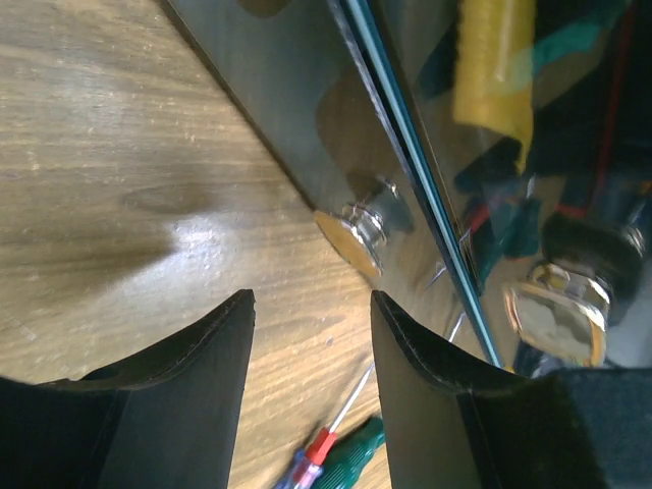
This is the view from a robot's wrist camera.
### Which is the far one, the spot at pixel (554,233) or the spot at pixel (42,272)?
Looks like the spot at pixel (42,272).

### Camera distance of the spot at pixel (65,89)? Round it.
That's 12cm.

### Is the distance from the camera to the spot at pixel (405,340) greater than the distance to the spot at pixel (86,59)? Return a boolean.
False

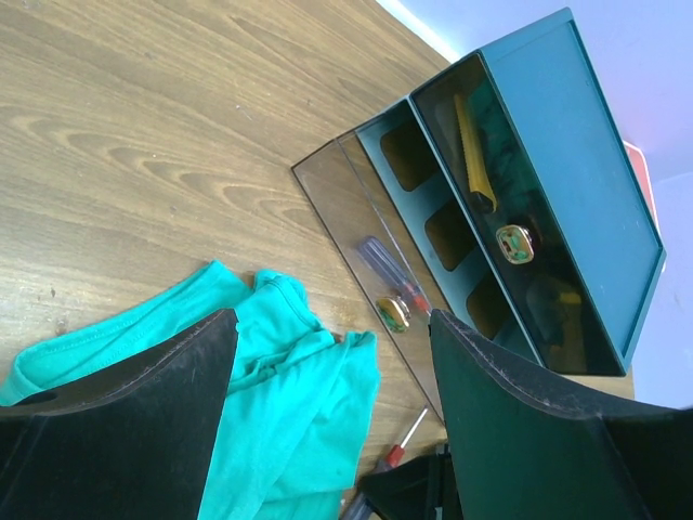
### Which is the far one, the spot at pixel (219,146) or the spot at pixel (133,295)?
Looks like the spot at pixel (219,146).

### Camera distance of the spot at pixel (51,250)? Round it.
That's 27cm.

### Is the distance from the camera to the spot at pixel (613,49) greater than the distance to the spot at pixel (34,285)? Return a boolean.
True

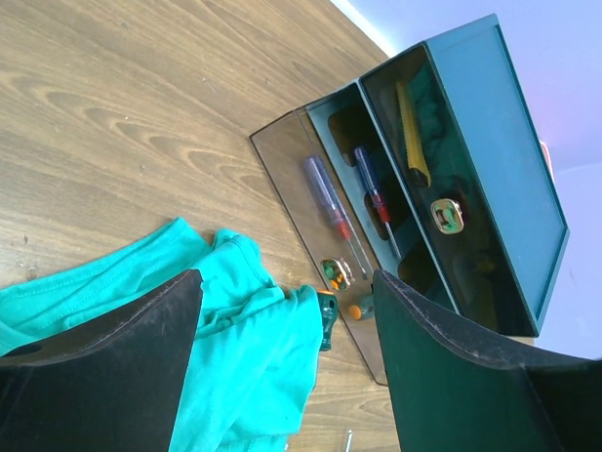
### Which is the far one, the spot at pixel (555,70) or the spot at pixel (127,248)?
Looks like the spot at pixel (555,70).

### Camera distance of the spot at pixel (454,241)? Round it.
That's 41cm.

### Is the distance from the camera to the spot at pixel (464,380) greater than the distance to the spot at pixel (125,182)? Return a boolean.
False

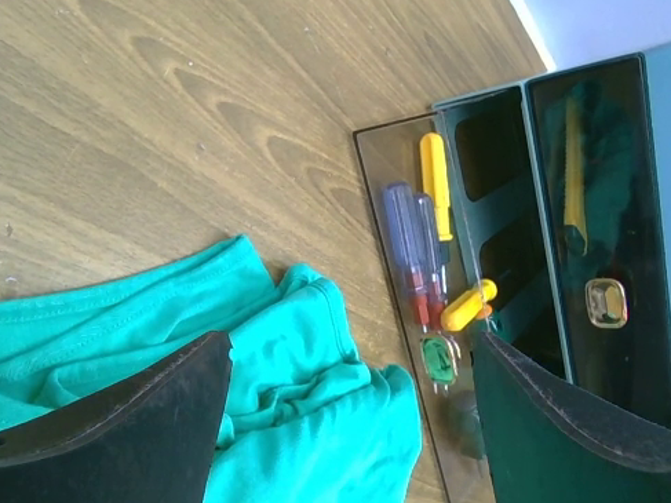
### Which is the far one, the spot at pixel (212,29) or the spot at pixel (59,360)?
Looks like the spot at pixel (212,29).

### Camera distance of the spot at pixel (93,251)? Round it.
That's 25cm.

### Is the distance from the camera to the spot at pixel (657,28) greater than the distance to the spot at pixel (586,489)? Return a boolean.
True

